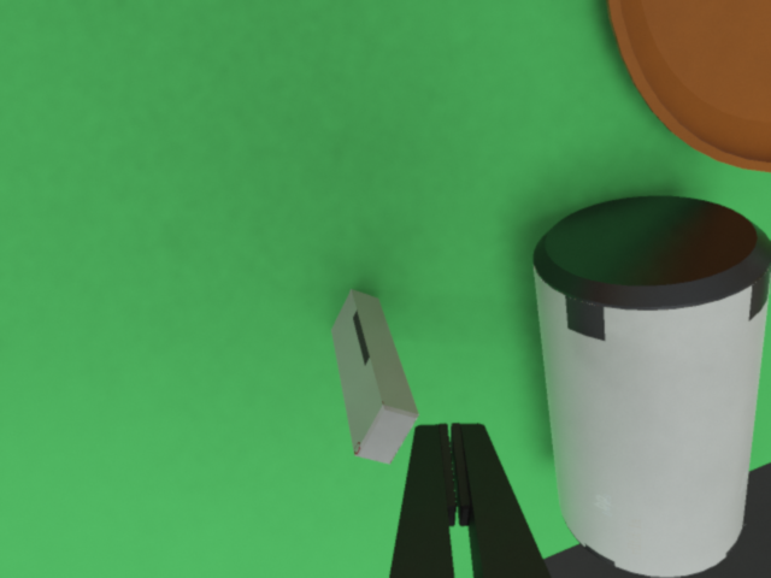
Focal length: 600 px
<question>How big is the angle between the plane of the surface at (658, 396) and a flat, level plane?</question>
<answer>23 degrees.</answer>
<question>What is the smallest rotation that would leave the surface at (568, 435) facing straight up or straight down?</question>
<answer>77 degrees.</answer>
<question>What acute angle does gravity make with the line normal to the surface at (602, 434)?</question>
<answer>53 degrees.</answer>
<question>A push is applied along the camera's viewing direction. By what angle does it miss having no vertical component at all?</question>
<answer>61 degrees.</answer>
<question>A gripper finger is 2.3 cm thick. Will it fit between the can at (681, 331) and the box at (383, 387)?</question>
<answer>Yes.</answer>
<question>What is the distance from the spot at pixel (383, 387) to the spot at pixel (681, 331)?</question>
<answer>8.0 cm.</answer>
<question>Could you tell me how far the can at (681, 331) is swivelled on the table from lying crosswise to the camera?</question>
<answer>78 degrees.</answer>
